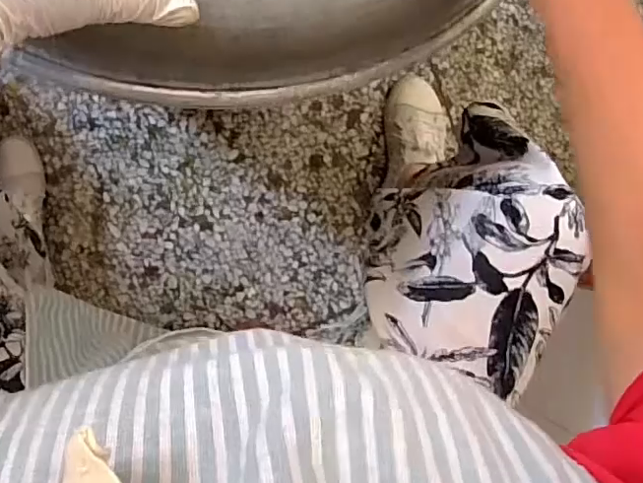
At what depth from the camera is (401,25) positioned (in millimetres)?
344

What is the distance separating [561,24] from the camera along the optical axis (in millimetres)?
282

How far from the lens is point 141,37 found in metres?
0.309

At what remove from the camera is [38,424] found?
0.204 metres
